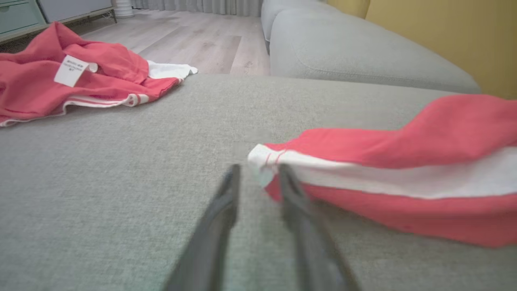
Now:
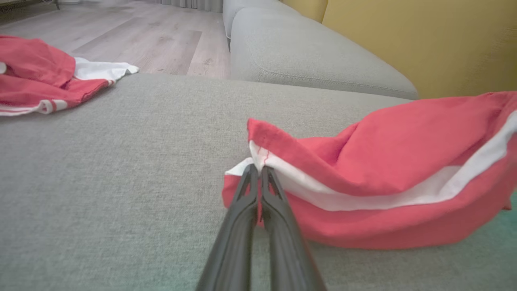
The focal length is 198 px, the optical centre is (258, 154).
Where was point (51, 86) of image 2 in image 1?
[133, 83]
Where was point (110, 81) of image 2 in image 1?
[179, 80]
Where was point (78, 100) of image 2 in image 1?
[157, 95]
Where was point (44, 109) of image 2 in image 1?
[131, 102]
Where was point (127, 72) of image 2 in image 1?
[190, 72]
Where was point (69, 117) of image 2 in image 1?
[150, 109]
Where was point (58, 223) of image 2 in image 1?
[157, 194]
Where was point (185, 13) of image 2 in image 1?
[225, 20]
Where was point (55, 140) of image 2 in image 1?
[144, 127]
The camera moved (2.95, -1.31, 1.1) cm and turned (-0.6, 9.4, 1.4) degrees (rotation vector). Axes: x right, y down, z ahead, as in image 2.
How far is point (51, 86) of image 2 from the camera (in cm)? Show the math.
In image 1: (133, 83)
Lens distortion: too large to triangulate
Depth by eye ~ 20.2 cm
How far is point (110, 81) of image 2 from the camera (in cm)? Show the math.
In image 1: (179, 80)
Lens distortion: too large to triangulate
Depth by eye ~ 23.8 cm
